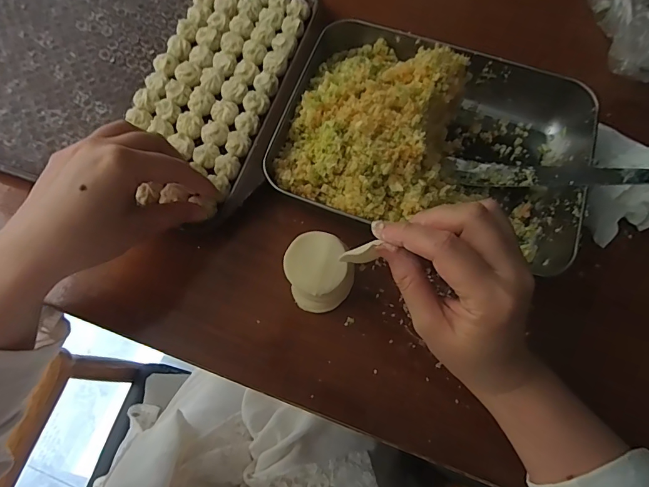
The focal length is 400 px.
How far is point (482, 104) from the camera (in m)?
0.32
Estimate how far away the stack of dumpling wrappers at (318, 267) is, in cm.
31.9
